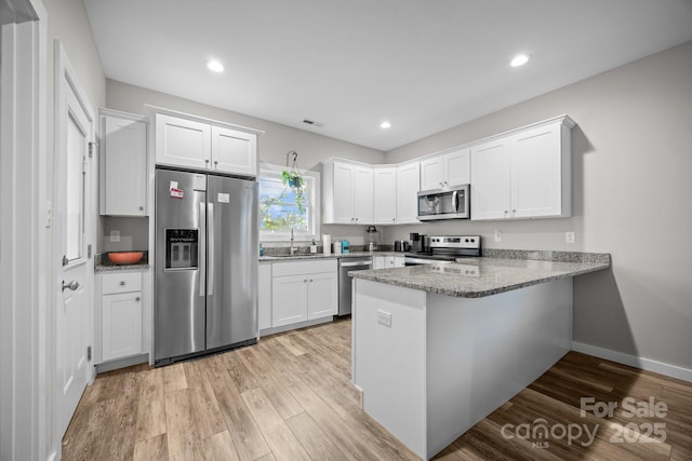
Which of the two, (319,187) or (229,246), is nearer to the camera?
(229,246)

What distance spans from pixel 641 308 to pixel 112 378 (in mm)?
4570

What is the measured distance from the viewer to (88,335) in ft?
6.97

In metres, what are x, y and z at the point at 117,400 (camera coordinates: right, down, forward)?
(-1.61, 1.19, 1.94)

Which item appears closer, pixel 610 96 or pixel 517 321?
pixel 517 321

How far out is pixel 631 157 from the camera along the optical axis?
251cm

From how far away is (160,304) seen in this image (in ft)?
8.20

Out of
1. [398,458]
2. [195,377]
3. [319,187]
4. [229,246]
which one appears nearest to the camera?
[398,458]

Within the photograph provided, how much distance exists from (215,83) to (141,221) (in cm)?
164

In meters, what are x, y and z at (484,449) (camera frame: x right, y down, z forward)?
(0.75, 1.18, 1.48)

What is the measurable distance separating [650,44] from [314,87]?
2970 millimetres

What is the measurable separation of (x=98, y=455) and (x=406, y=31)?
3.35m

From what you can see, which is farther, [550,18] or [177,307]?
[177,307]

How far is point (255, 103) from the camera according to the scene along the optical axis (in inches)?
131

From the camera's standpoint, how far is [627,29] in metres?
2.13

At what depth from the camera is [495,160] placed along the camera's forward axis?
10.5 feet

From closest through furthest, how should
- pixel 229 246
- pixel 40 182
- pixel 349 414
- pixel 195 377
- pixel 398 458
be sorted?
1. pixel 40 182
2. pixel 398 458
3. pixel 349 414
4. pixel 195 377
5. pixel 229 246

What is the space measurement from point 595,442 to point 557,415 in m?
0.23

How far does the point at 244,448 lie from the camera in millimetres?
1505

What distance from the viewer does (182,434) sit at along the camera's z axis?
161 centimetres

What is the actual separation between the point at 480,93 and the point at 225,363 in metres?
3.84

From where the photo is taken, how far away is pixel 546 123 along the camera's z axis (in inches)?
110

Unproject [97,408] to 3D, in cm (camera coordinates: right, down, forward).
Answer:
(-165, 119, 184)
